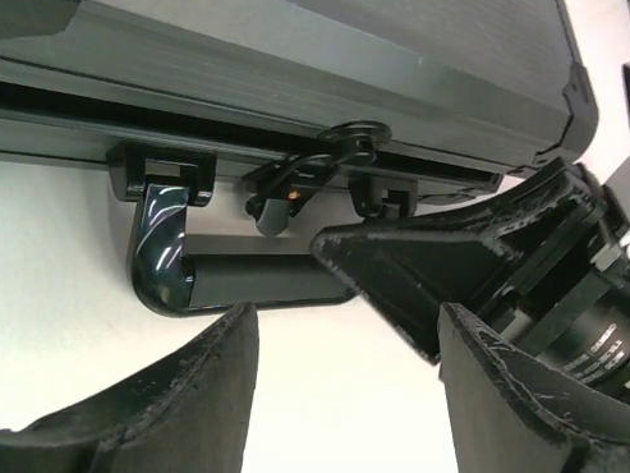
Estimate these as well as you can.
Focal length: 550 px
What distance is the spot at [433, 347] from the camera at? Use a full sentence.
In camera coordinates, the spot at [433, 347] has a depth of 24.2 cm.
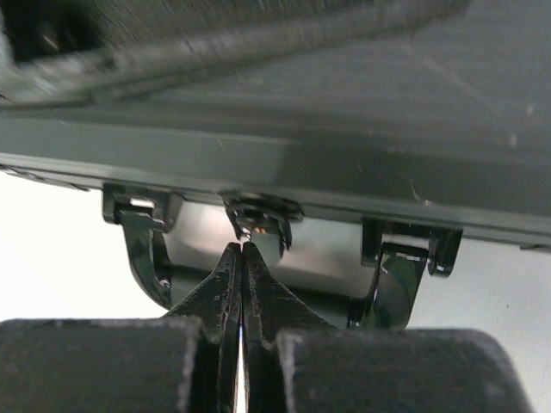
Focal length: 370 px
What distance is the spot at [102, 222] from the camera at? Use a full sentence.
In camera coordinates, the spot at [102, 222] has a depth of 21.8 cm.
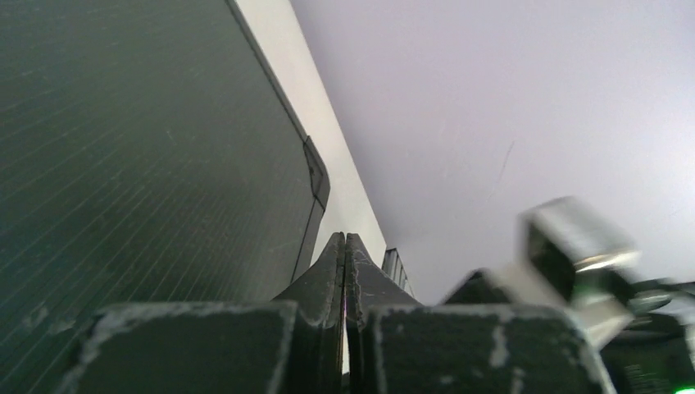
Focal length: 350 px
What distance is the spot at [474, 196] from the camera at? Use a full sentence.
In camera coordinates, the spot at [474, 196] has a depth of 74.4 cm.
